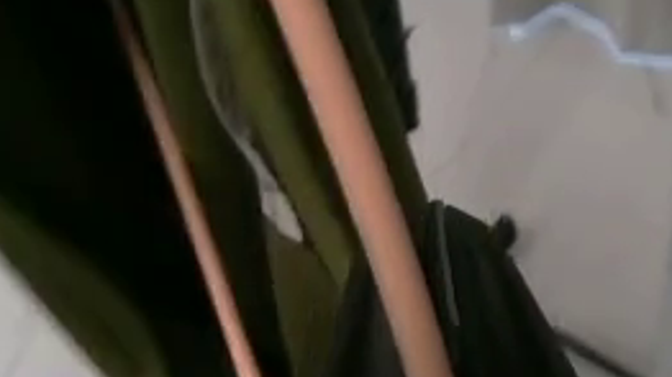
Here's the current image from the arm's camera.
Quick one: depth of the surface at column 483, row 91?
Approximately 1523 mm.
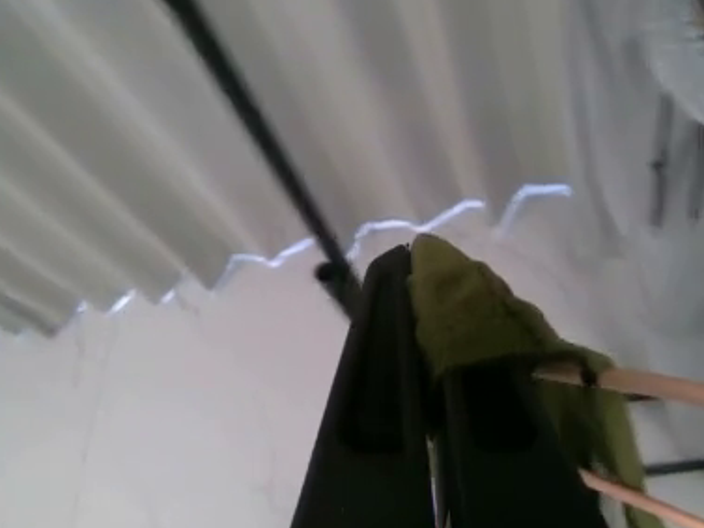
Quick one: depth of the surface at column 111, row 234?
Approximately 1503 mm.
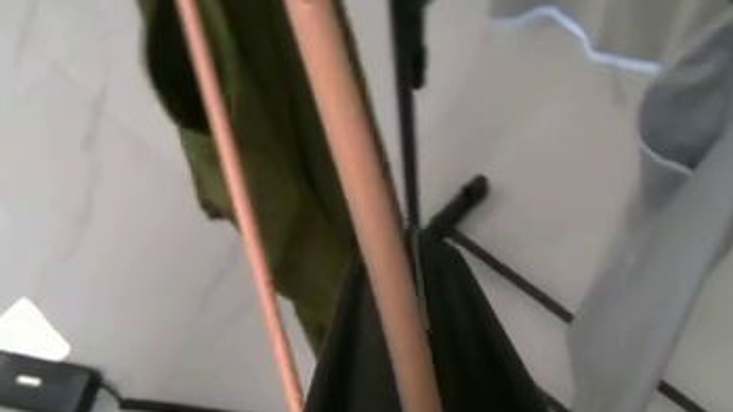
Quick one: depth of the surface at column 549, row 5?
Approximately 1561 mm.
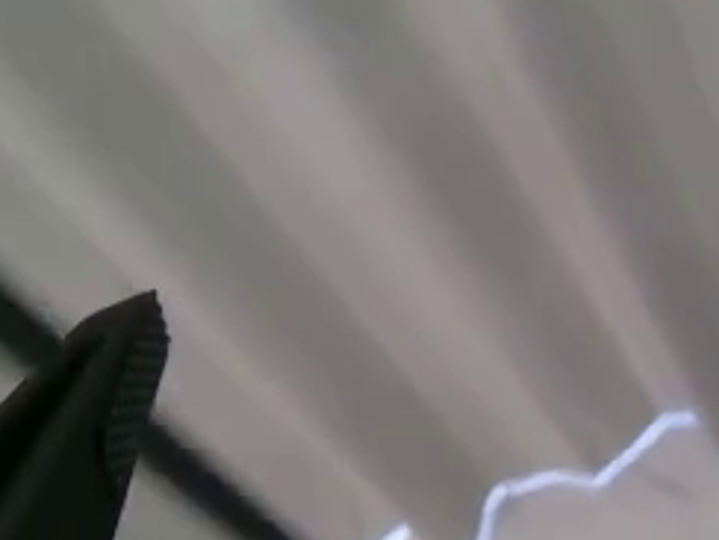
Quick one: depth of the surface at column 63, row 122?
Approximately 919 mm.
